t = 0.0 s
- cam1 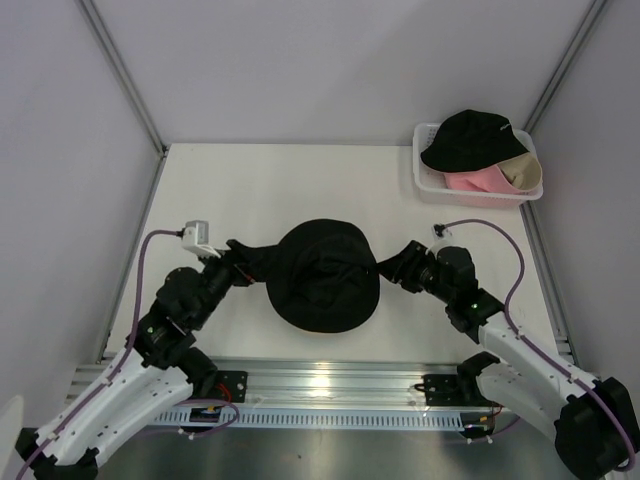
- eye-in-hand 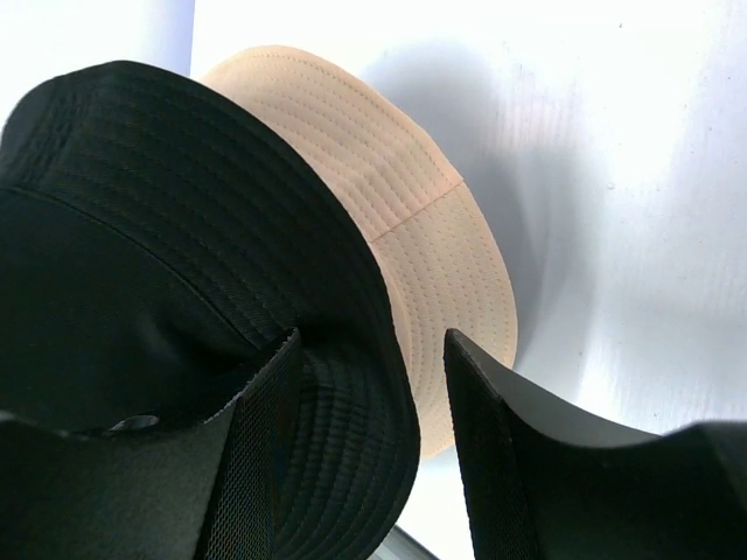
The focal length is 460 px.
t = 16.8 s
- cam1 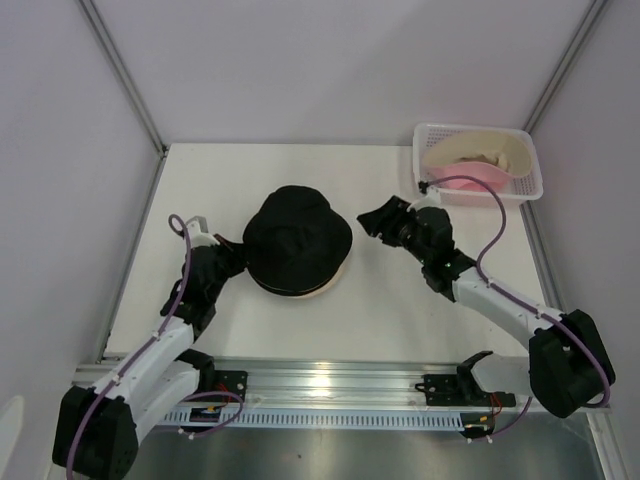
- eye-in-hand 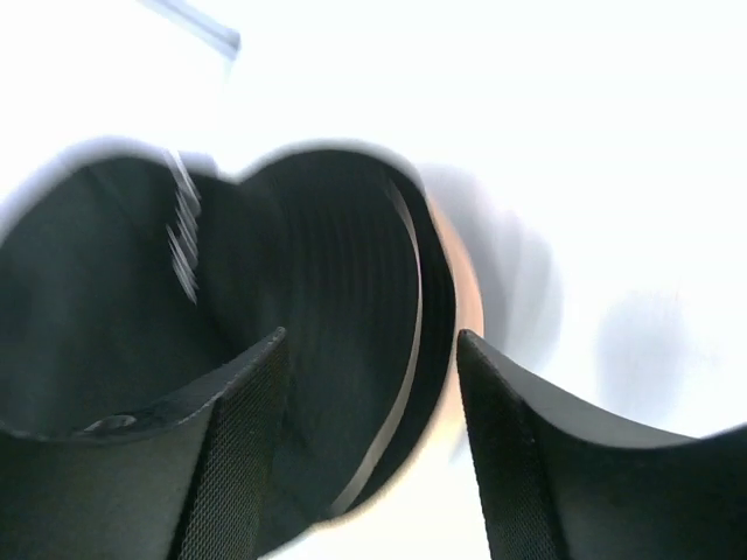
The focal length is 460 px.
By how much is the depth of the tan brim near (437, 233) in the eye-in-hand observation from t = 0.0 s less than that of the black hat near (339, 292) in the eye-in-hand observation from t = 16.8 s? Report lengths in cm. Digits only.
6.5
